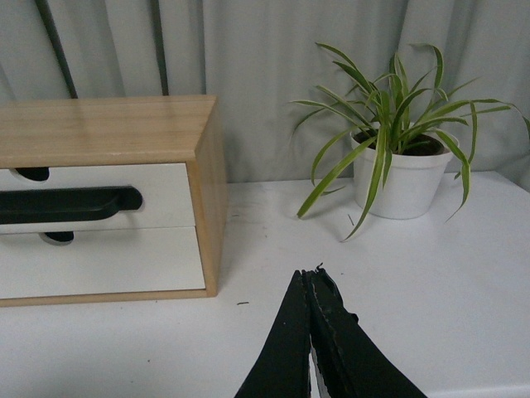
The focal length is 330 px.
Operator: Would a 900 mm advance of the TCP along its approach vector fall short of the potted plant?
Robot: no
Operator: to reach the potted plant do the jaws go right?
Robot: yes
